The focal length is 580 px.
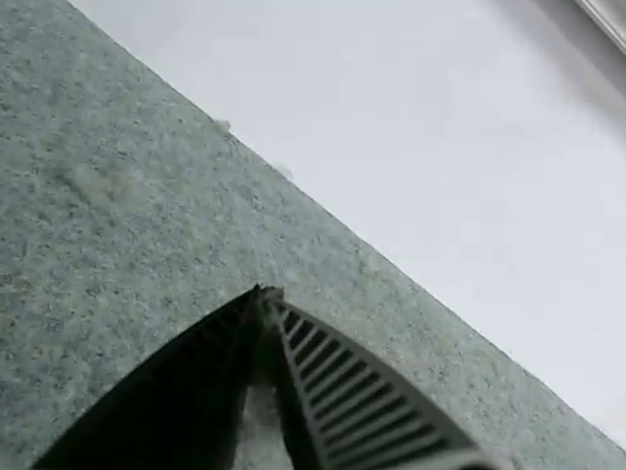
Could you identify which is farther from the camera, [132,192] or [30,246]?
[132,192]

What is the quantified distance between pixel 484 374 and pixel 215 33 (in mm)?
341

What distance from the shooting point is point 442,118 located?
436 mm

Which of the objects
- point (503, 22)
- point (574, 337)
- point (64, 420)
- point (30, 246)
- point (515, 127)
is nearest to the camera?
point (64, 420)

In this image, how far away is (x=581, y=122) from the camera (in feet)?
1.412

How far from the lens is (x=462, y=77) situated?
420mm

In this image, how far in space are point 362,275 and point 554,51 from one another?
0.209 meters

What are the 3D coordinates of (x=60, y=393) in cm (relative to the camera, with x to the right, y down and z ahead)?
(-9.4, 5.9, 21.5)

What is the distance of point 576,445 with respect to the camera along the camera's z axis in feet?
1.699

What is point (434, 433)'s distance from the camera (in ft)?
0.302

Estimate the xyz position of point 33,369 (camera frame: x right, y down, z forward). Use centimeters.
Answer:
(-10.4, 5.0, 21.4)

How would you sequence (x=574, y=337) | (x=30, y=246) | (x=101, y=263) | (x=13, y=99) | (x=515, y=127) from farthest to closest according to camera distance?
(x=574, y=337), (x=515, y=127), (x=13, y=99), (x=101, y=263), (x=30, y=246)

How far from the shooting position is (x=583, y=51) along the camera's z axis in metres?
0.406

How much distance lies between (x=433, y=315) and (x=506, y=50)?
21.4 centimetres

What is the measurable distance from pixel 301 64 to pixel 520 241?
9.07 inches

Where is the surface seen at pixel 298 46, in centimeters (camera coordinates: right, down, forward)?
(-1.0, -13.6, 41.6)

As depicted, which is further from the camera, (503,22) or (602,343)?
(602,343)

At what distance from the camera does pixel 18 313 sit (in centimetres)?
22.4

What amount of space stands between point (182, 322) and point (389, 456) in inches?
8.16

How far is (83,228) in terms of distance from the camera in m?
0.277

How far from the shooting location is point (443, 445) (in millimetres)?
90

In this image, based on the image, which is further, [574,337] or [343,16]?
[574,337]
